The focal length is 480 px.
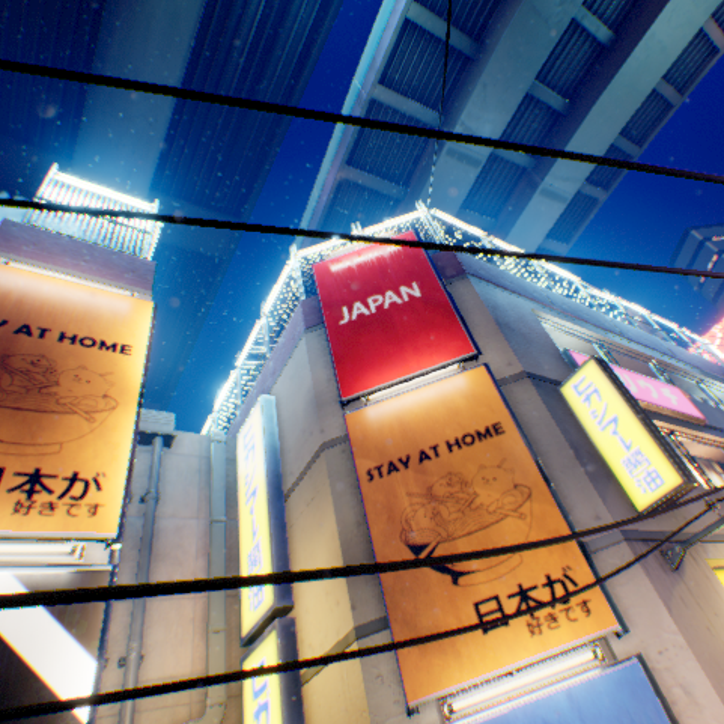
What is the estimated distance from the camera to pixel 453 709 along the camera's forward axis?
5.50 m

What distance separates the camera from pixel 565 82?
20239 millimetres

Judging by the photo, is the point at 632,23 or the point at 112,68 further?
the point at 632,23

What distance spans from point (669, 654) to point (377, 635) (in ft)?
11.4

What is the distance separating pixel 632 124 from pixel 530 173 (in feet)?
19.2

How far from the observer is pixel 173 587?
1.66m

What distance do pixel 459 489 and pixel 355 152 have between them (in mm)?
18030

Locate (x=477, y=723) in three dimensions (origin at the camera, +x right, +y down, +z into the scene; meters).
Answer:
(1.30, 3.96, 5.35)

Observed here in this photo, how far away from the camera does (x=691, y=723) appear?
492 cm

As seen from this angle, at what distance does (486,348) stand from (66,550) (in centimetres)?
680

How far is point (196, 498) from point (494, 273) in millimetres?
8411

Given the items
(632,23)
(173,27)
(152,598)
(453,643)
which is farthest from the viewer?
(632,23)

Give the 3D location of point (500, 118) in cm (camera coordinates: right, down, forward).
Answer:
(585, -1022, 1930)

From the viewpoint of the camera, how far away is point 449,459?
24.4ft

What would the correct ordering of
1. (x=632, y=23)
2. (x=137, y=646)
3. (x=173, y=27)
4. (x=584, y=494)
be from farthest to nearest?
(x=632, y=23) → (x=173, y=27) → (x=137, y=646) → (x=584, y=494)

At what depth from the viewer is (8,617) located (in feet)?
16.3

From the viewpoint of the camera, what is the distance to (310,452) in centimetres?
897

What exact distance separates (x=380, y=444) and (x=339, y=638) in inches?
109

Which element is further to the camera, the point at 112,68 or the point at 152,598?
the point at 112,68

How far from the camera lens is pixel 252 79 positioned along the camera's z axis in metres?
19.6

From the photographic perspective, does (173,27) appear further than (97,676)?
Yes

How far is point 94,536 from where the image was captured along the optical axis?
19.0ft

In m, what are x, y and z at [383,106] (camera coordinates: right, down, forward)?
(0.97, -10.83, 19.96)
